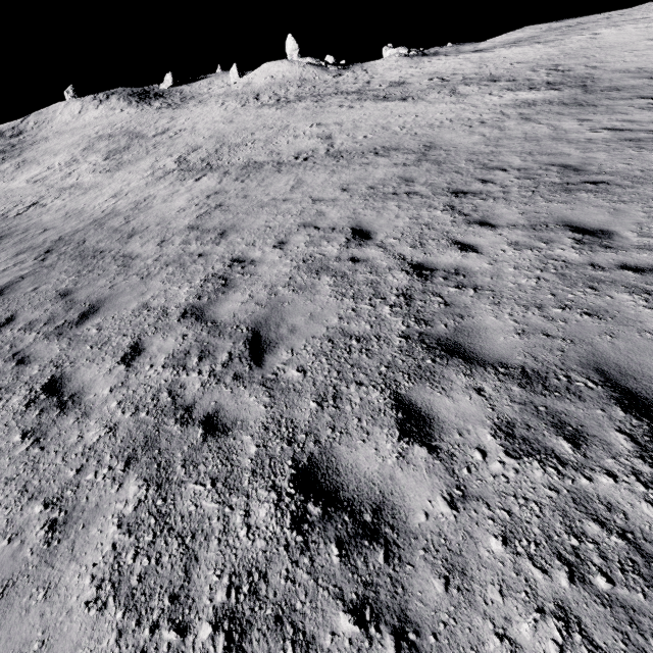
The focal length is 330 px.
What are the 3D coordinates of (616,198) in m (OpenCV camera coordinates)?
(5.72, -2.52, 6.43)

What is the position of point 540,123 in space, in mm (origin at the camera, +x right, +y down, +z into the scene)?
(8404, -7962, 12836)

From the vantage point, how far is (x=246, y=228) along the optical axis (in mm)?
9242

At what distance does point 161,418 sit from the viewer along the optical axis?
3.60m

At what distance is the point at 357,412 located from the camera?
3.21 metres

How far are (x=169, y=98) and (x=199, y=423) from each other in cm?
7089

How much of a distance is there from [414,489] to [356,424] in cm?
77

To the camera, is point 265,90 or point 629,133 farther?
point 265,90

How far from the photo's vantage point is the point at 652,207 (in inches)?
230

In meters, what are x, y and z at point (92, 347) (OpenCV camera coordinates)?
(-3.73, 0.33, 5.21)

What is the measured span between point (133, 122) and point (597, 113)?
5041 centimetres

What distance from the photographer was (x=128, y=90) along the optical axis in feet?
204

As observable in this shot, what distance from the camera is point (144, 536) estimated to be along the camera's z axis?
2553mm

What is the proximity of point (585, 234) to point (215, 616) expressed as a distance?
7012 millimetres

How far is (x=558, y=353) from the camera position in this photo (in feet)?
11.2

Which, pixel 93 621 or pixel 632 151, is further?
pixel 632 151

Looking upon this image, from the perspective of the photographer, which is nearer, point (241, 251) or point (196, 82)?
point (241, 251)

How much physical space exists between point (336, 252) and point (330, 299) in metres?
1.93

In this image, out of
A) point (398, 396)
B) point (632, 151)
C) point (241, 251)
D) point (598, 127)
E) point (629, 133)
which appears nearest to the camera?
point (398, 396)

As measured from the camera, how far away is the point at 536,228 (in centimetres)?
604

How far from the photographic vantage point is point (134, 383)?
166 inches

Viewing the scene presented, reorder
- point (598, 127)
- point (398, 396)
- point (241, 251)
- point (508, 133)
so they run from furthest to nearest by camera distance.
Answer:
point (508, 133)
point (598, 127)
point (241, 251)
point (398, 396)

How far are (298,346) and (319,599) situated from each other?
2.69 m
